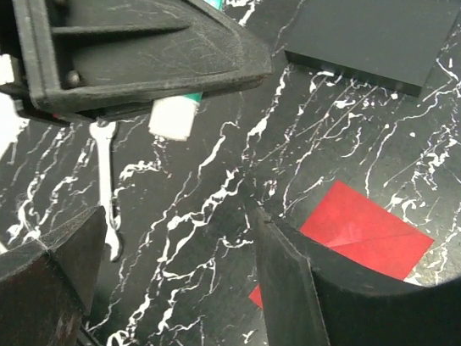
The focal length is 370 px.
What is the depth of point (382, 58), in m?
0.40
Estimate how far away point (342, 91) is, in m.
0.43
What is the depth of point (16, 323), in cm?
7.5
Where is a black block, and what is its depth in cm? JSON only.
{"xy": [369, 35], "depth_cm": 41.1}
